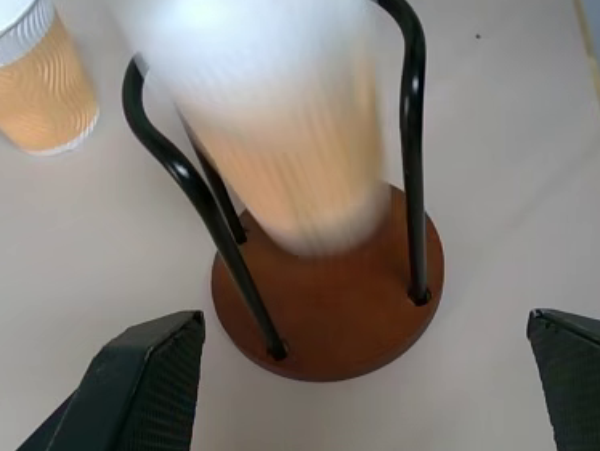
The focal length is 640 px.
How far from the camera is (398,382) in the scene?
0.26 m

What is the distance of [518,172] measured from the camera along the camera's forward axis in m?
0.30

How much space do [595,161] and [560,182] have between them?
0.068 feet

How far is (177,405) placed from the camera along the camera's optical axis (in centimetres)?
8.5

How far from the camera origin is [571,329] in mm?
90

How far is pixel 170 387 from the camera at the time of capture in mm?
82

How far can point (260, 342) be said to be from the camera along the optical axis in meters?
0.27

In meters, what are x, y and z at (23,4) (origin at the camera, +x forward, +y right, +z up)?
(0.345, -0.147, 0.118)

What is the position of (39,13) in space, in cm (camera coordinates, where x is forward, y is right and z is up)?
(31.8, -12.8, 10.3)

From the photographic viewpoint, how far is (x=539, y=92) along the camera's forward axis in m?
0.33

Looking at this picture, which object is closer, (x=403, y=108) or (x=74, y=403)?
(x=74, y=403)

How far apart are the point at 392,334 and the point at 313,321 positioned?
0.112 ft

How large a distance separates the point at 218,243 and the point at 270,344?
0.266 ft

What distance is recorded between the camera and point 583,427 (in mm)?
84

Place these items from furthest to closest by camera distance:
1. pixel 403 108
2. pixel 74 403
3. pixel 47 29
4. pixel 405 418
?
pixel 47 29, pixel 405 418, pixel 403 108, pixel 74 403

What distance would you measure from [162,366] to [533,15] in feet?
1.14

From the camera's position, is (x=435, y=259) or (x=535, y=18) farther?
(x=535, y=18)
